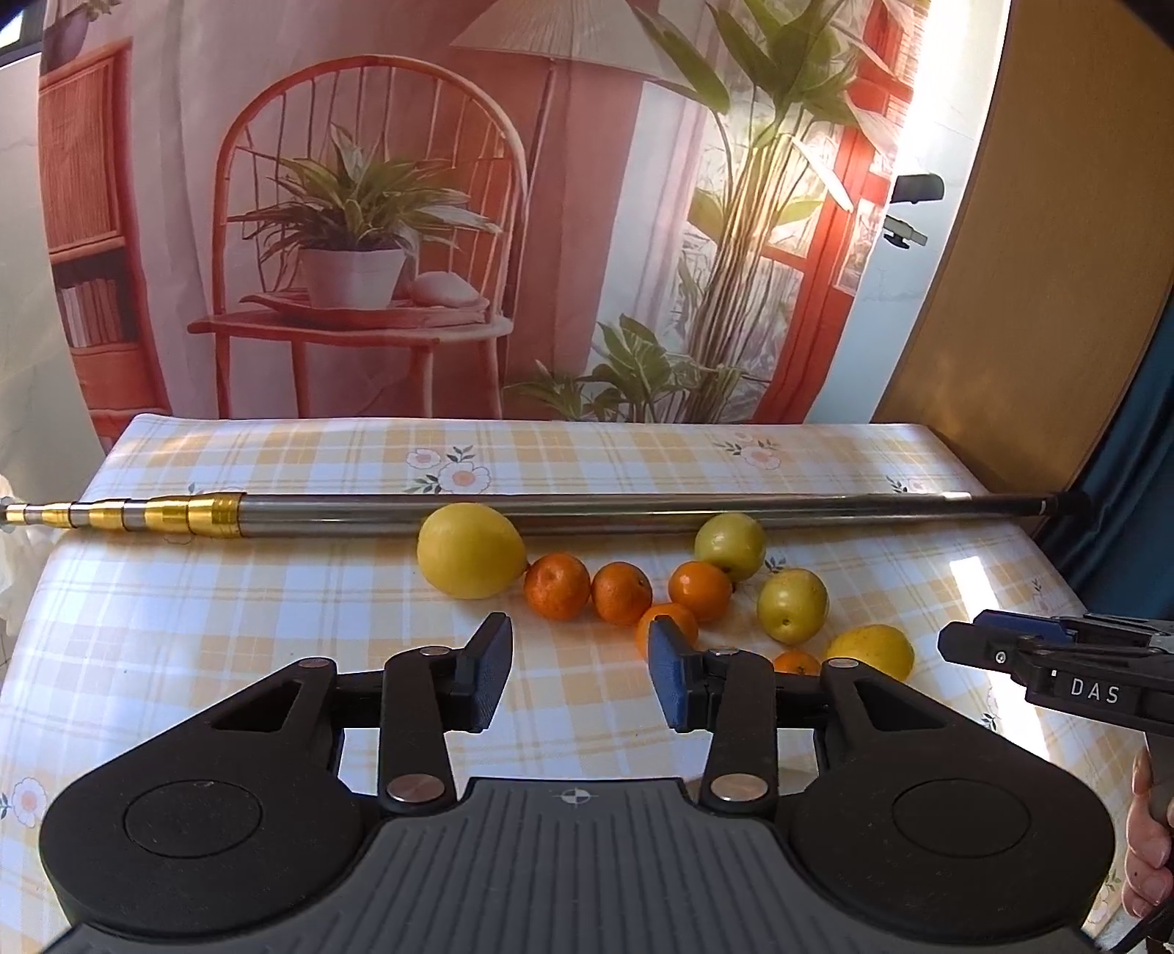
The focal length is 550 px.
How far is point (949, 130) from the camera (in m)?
0.602
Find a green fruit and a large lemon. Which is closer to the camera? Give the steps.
Green fruit: pixel (731, 541), depth ≈ 33.7 cm
Large lemon: pixel (470, 551), depth ≈ 29.2 cm
Depths: 29.2 < 33.7
Answer: large lemon
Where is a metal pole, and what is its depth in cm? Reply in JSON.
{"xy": [205, 514], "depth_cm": 30.1}
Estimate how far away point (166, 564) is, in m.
0.288
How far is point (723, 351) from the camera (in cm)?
75.9
